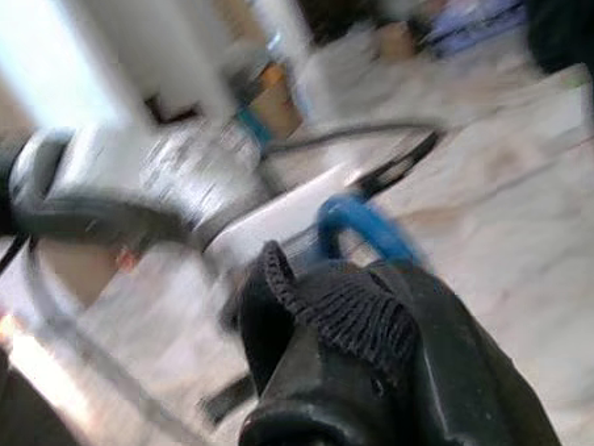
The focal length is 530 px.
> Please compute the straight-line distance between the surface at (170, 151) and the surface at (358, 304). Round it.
0.22 m
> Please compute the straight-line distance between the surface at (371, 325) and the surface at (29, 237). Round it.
0.28 m
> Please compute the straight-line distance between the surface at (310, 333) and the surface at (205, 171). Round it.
0.21 m
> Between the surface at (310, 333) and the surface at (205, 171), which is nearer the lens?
The surface at (310, 333)
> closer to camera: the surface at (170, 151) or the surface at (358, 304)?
The surface at (358, 304)
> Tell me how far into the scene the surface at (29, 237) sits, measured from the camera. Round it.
0.30 m
